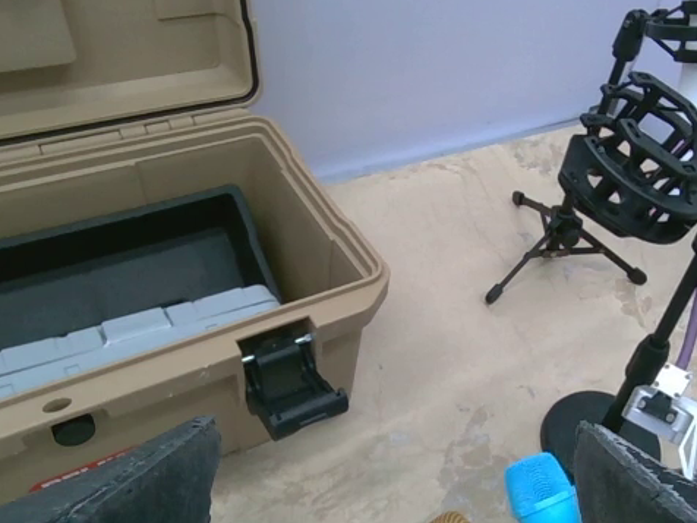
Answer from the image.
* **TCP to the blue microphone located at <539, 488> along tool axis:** 5.1 inches.
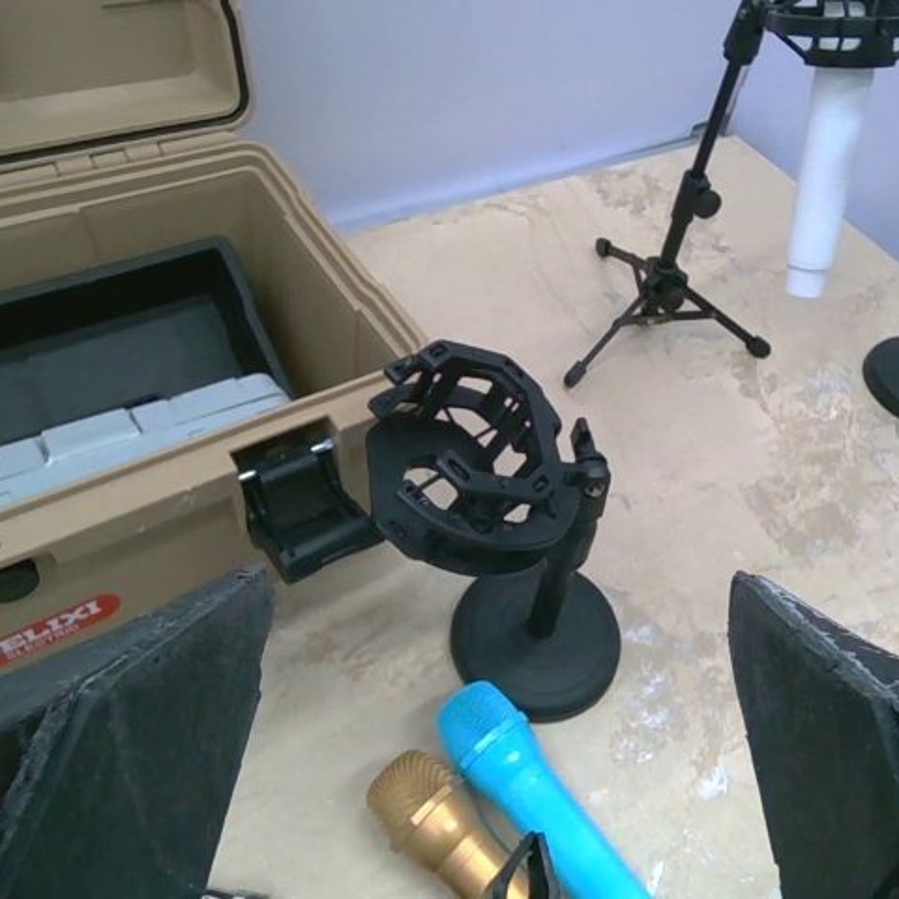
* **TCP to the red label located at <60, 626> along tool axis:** 5.1 inches.
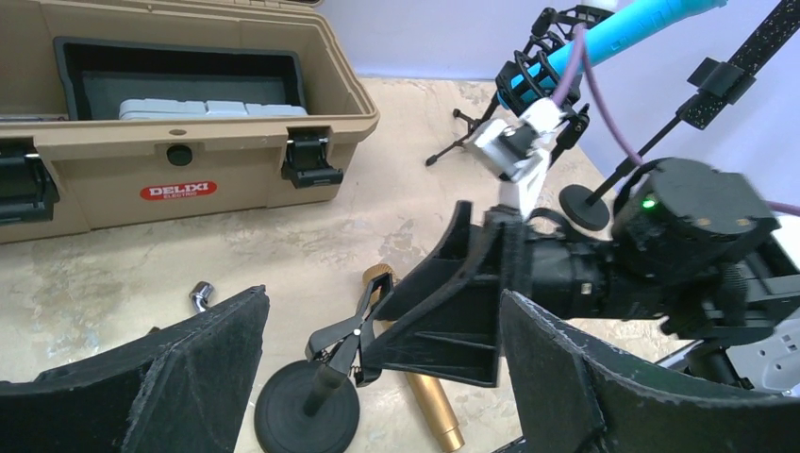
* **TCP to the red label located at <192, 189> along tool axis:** 10.6 inches.
